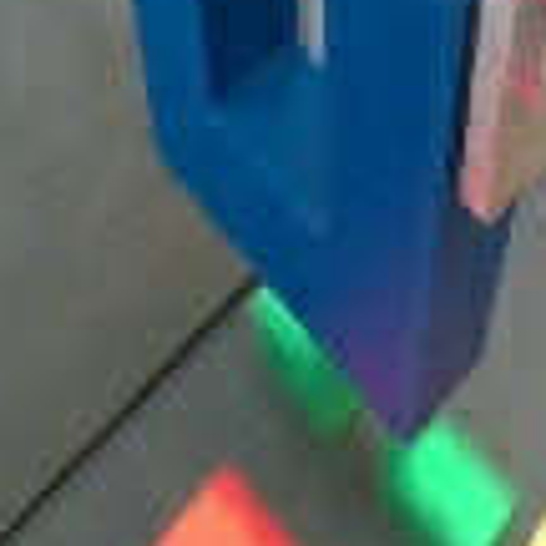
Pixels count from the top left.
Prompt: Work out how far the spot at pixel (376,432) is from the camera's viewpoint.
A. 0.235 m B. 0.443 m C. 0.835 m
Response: B

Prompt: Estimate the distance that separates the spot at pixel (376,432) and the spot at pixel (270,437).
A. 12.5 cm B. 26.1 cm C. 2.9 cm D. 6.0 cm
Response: D

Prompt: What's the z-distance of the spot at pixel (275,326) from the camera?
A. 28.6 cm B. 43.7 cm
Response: B

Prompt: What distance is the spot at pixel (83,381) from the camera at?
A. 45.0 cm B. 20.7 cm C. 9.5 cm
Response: A

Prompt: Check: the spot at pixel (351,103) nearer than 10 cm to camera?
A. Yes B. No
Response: B

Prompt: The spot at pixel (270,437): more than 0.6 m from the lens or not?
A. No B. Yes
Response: A

